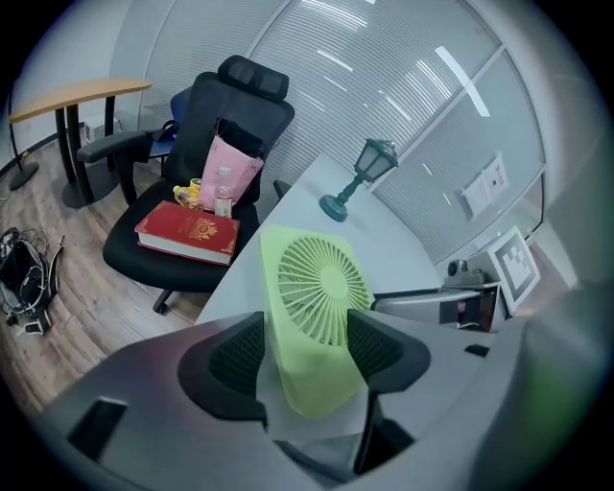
Work out how far the spot at <240, 168> is from the camera's viewpoint.
454 millimeters
Camera distance of the fan at pixel <316, 308>?
122 millimeters
Is it the spot at <311, 254> or the spot at <352, 238> that's farther from the camera?
the spot at <352, 238>
Which sits further from the lens, the spot at <205, 154> or the spot at <435, 226>?
the spot at <435, 226>
Not the pixel distance, the real one: how far is the spot at <435, 226> from the fan at pixel <316, 308>?
1357 millimeters
Relative to the spot at <200, 126>, how far back does the spot at <327, 120> sit?
236 millimeters
What distance separates the spot at <205, 154> from the spot at <200, 126>?
131 millimeters
how far is it the spot at <240, 168> to the spot at <352, 238>
446 millimeters
